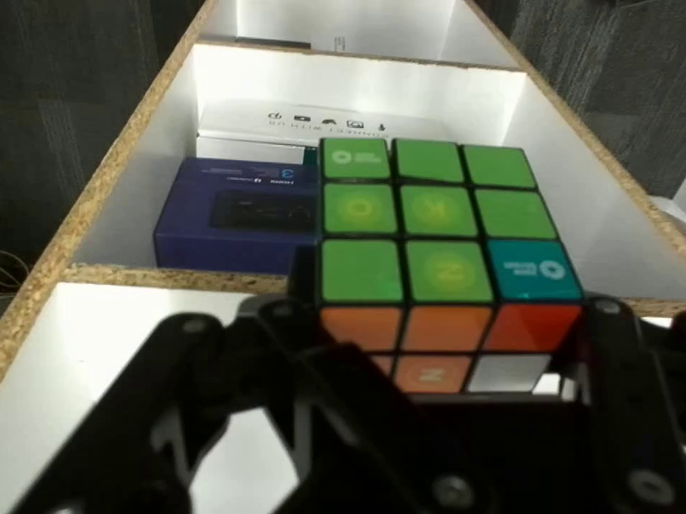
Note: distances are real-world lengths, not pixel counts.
The straight-line distance between the spot at pixel x=294, y=331 and the spot at pixel x=224, y=308 is 11.6 centimetres.
The spot at pixel x=606, y=372 appears at a camera distance of 9.5 centimetres.
The spot at pixel x=204, y=322 sits 11.2 centimetres from the camera.
The estimated depth of the spot at pixel x=360, y=144 from the camera is 15.9 centimetres.
Looking at the spot at pixel x=224, y=308 and the spot at pixel x=294, y=331, the camera sits closer to the spot at pixel x=294, y=331.
